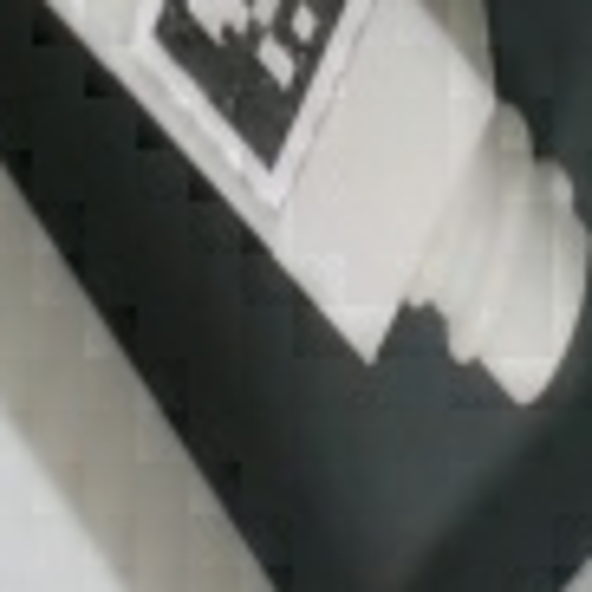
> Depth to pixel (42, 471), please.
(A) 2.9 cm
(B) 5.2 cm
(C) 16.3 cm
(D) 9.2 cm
C
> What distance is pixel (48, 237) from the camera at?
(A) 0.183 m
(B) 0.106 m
A
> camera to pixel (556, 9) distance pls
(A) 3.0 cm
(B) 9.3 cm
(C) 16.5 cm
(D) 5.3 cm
C
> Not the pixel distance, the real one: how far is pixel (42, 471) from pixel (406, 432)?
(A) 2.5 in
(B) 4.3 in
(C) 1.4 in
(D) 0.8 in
A
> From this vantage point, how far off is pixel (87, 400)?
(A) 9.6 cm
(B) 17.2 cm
B
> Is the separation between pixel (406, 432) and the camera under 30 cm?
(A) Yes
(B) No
A
